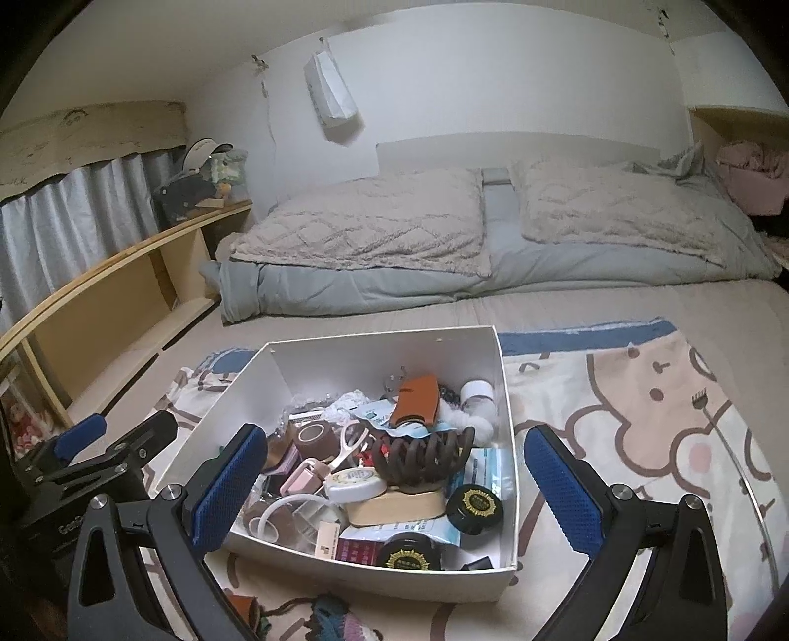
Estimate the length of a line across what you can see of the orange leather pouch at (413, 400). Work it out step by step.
True span ≈ 4.5 cm
Endpoints: (397, 400), (440, 400)
Apparent span = 440 − 397 = 43 px
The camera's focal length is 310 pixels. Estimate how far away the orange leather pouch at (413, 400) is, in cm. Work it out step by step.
Depth = focal length × true span ÷ apparent span = 310 × 4.5 ÷ 43 = 32.4 cm
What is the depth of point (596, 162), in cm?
78.3
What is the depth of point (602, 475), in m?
0.239
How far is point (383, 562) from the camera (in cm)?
17.6
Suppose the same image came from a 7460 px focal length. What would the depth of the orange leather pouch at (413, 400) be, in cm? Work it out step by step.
Depth = focal length × true span ÷ apparent span = 7460 × 4.5 ÷ 43 = 780.7 cm
